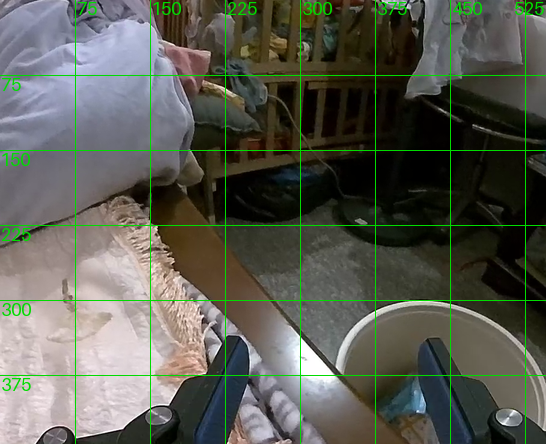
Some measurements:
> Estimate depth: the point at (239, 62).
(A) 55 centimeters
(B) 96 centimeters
B
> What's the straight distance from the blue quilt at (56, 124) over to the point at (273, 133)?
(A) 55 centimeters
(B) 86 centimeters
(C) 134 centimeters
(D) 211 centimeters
B
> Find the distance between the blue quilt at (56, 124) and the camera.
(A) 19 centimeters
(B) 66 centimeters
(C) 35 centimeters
C
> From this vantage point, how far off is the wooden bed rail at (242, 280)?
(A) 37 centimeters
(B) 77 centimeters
A
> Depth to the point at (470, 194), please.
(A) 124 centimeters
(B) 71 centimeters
A
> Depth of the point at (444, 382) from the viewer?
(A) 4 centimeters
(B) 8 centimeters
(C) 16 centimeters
B
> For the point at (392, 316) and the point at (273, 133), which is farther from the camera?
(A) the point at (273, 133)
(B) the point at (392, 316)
A
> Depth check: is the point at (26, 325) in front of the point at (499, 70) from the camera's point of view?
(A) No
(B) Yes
B
